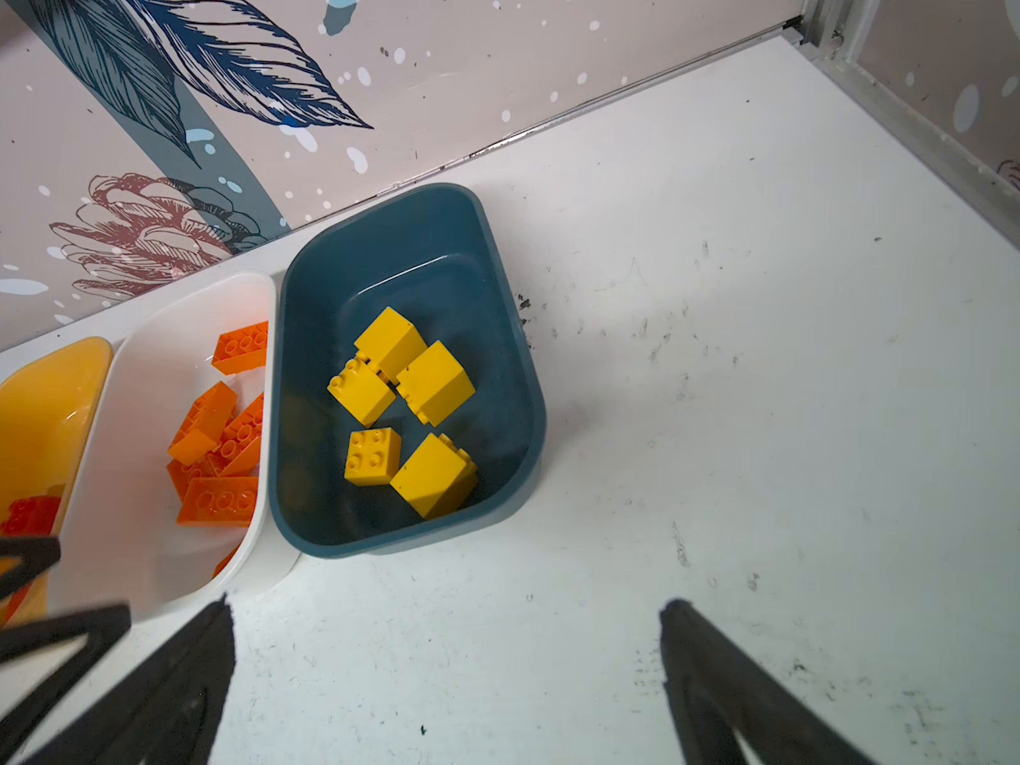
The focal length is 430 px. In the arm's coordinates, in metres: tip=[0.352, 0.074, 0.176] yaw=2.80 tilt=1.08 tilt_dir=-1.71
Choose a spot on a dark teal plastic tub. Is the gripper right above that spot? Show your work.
Dark teal plastic tub: pixel (413, 259)
Spot straight below the gripper: (553, 649)
Gap right in the image: about -0.078 m
Gap up in the image: about 0.274 m
Image right, in the arm's axes = (cos(yaw), sin(yaw)) = (cos(2.80), sin(2.80)) = (-0.942, 0.335)
Image up, in the arm's axes = (-sin(yaw), cos(yaw)) = (-0.335, -0.942)
Move = gap right * image right + gap up * image up = -0.078 * (-0.942, 0.335) + 0.274 * (-0.335, -0.942) = (-0.018, -0.284) m
Goal = tip + move = (0.352, 0.074) + (-0.018, -0.284) = (0.334, -0.210) m
Distance to move = sqrt((-0.018)^2 + (-0.284)^2) = 0.285 m
Lined up (within 0.02 m)? 0.285 >= 0.02, so no
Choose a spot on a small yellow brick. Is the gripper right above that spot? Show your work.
Small yellow brick: pixel (357, 389)
Spot straight below the gripper: (553, 649)
Gap right in the image: about -0.114 m
Gap up in the image: about 0.154 m
Image right, in the arm's axes = (cos(yaw), sin(yaw)) = (cos(2.80), sin(2.80)) = (-0.942, 0.335)
Image up, in the arm's axes = (-sin(yaw), cos(yaw)) = (-0.335, -0.942)
Move = gap right * image right + gap up * image up = -0.114 * (-0.942, 0.335) + 0.154 * (-0.335, -0.942) = (0.056, -0.183) m
Goal = tip + move = (0.352, 0.074) + (0.056, -0.183) = (0.408, -0.109) m
Distance to move = sqrt(0.056^2 + (-0.183)^2) = 0.191 m
Lined up (within 0.02 m)? 0.191 >= 0.02, so no
